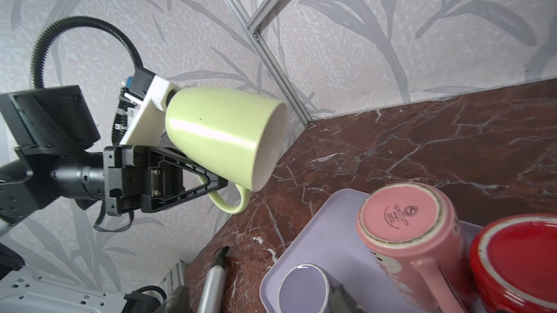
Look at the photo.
The silver bottle is on the left or the right of the end effector? Answer in a sentence.

Relative to the gripper, the silver bottle is on the left.

Quick one: in the hand's frame, is the green mug located at [226, 127] up or down from the tool line, and how far (millimeters)? Answer in a sentence.

The up/down offset of the green mug located at [226, 127] from the tool axis, in the end effector's frame, is 46 millimeters up.

By how much should the gripper move forward to bring its tips level with the blue-handled mug located at [305, 286] (millimeters)? Answer in a sentence.

For the fingertips to be even with the blue-handled mug located at [305, 286], the arm must advance 111 millimeters.

Is the tool tip left of the blue-handled mug located at [305, 286]?

Yep.

How far are the tips of the gripper jaws from the pink patterned mug located at [409, 227] (millimeters)? Reply in plain English.

Straight-line range from the fingertips to the pink patterned mug located at [409, 227]: 178 millimeters.

The green mug located at [226, 127] sits on which side of the fingers, left or right? Answer in a sentence.

In the photo, the green mug located at [226, 127] is found to the left of the gripper.

Along the approach direction, how far must the gripper still advance to reach the green mug located at [226, 127] (millimeters)? Answer in a sentence.

For the fingertips to be even with the green mug located at [226, 127], the arm must advance 108 millimeters.

